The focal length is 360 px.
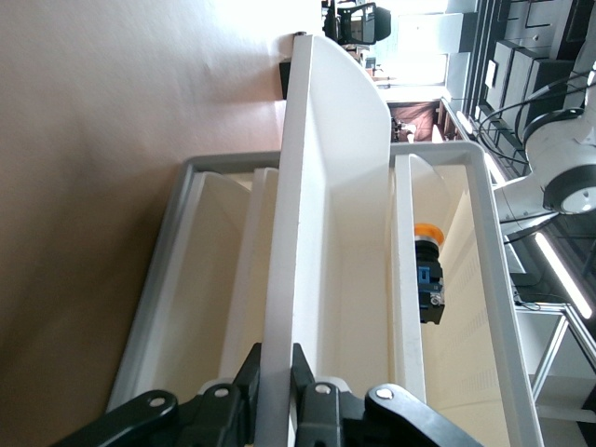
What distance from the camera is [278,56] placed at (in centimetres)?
73.5

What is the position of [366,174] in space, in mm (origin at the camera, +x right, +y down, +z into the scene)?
(56, -45, 308)

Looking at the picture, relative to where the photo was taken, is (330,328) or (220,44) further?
(220,44)

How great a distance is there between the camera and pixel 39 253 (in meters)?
0.212

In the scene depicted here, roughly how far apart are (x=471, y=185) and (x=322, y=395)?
262 mm

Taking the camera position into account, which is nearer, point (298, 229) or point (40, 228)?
point (298, 229)

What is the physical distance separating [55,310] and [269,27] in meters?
0.615

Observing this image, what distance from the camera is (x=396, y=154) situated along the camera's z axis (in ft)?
1.067

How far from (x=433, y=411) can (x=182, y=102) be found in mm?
354

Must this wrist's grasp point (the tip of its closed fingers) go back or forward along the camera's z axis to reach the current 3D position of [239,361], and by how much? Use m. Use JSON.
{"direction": "forward", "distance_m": 0.104}

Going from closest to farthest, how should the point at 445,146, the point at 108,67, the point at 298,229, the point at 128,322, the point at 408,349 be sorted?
1. the point at 298,229
2. the point at 408,349
3. the point at 108,67
4. the point at 128,322
5. the point at 445,146

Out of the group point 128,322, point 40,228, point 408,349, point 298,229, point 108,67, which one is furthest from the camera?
point 128,322

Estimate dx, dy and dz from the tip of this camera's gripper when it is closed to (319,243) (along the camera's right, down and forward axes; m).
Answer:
(0.024, -0.050, 0.106)

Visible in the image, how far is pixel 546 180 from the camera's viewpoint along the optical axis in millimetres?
590

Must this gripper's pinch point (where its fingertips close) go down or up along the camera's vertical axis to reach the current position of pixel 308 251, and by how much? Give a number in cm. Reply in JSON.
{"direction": "up", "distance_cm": 4.6}

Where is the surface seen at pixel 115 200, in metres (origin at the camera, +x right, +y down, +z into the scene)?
(-0.142, -0.021, 0.275)

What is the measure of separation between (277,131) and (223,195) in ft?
1.293

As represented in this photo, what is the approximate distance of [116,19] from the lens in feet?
0.887

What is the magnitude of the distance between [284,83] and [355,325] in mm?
589

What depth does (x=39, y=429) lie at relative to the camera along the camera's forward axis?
21.5cm

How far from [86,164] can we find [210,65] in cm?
23.9

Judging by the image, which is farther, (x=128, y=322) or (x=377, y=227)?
(x=377, y=227)

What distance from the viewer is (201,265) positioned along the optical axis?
0.354 m

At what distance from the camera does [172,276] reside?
314 mm

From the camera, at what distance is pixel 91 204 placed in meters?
0.251

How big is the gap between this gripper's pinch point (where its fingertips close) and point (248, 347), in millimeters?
122

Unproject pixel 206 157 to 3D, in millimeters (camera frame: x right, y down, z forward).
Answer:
(-95, -70, 361)
